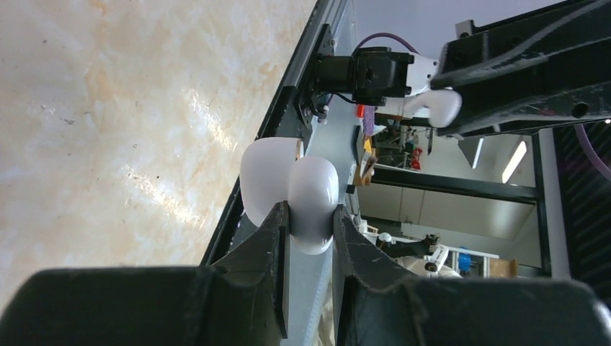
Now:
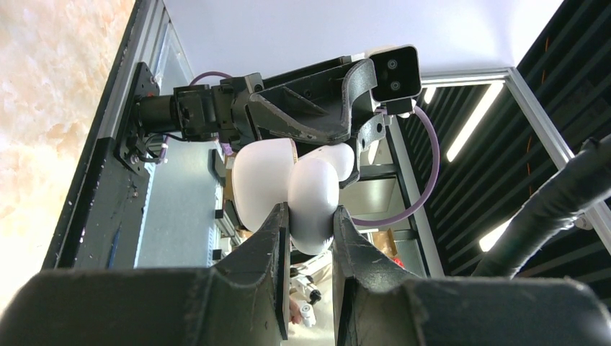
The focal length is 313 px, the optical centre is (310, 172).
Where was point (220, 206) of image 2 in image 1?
[351, 182]
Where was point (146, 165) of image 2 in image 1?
[312, 121]
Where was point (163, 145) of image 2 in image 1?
[325, 108]
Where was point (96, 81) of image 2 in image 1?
[295, 32]
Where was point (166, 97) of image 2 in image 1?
[345, 58]
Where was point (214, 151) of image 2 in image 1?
[358, 128]
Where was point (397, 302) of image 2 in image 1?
on the gripper
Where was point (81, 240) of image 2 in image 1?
hidden
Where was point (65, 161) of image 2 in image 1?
[265, 97]
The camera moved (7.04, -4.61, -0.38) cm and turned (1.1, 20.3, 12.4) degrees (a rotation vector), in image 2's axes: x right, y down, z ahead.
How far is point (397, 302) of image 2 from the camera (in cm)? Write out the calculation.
Match in image 1: it moves with the camera, so can't triangulate
Depth ≈ 4.3 cm
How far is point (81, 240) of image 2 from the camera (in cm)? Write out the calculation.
Match in image 1: hidden, so can't triangulate
Depth ≈ 35.8 cm
